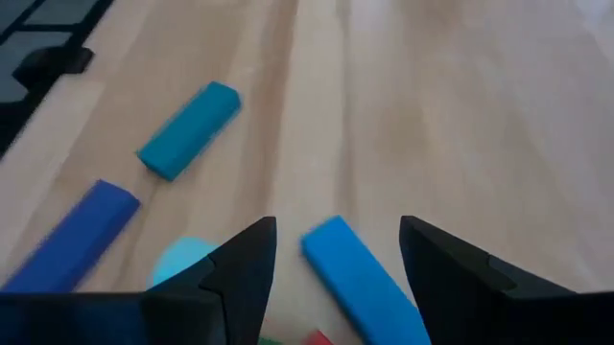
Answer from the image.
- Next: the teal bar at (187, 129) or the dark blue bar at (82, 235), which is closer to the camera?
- That's the dark blue bar.
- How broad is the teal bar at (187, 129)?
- roughly 2.7 centimeters
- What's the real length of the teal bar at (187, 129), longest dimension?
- Roughly 7.4 centimeters.
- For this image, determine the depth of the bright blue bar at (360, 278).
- Maybe 13.9 centimeters.
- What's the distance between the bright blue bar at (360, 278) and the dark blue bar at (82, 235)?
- roughly 14.1 centimeters
